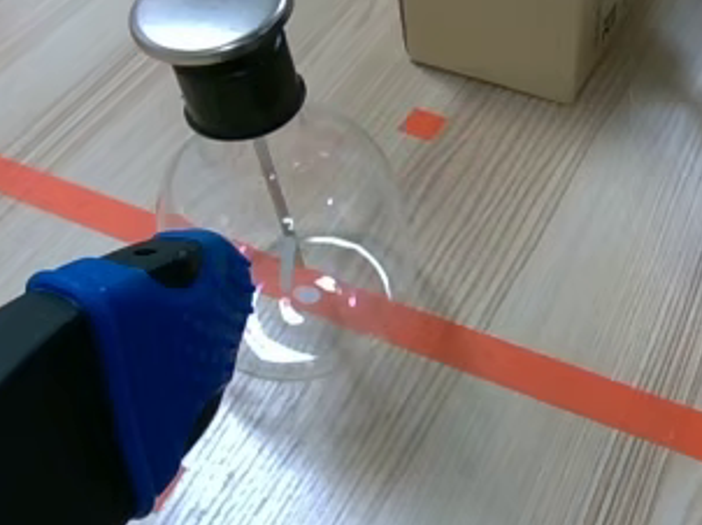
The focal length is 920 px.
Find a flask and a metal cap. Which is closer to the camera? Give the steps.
Flask: at (273, 173), depth ≈ 31.2 cm
Metal cap: at (210, 10), depth ≈ 27.3 cm
Depths: 27.3 < 31.2
Closer to the camera: metal cap
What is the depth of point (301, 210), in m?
0.326
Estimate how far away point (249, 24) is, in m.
0.268
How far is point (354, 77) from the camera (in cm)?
49.1
